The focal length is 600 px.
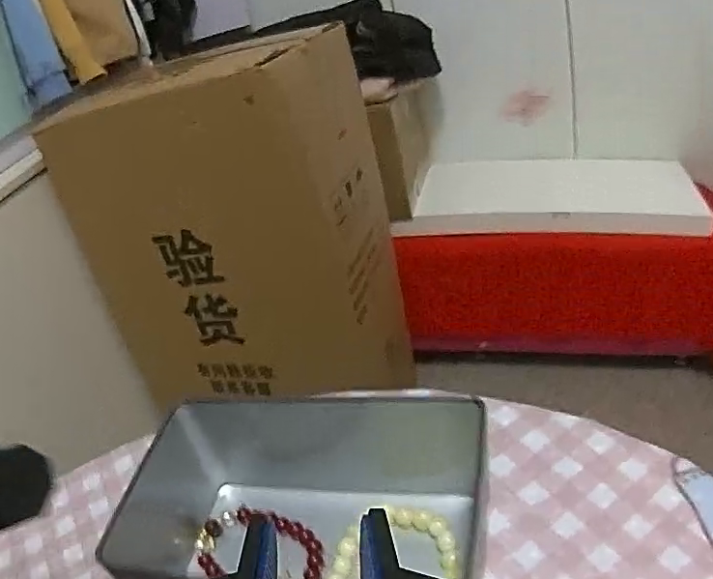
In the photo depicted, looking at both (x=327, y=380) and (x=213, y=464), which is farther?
(x=327, y=380)

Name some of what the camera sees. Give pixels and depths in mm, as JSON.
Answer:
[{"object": "round table", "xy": [660, 525], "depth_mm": 238}]

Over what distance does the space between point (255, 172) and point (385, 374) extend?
49.7cm

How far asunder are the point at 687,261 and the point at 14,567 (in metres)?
1.227

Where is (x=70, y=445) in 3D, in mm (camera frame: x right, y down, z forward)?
(-509, 264, 948)

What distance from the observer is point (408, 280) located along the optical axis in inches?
50.96

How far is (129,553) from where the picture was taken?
0.722 feet

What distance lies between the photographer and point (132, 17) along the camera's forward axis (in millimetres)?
1078

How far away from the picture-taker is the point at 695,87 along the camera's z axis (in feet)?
4.025

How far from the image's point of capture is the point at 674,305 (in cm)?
116.0

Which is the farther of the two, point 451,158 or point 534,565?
point 451,158

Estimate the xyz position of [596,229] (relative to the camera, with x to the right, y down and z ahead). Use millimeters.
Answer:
(497, -138, 1173)

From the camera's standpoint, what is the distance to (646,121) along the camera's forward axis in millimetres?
1315

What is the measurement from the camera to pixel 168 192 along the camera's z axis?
0.863 m

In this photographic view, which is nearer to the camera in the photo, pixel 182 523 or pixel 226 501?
pixel 182 523

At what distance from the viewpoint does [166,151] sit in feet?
2.680

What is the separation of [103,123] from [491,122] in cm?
95.3

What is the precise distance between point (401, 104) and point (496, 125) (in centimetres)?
31.7
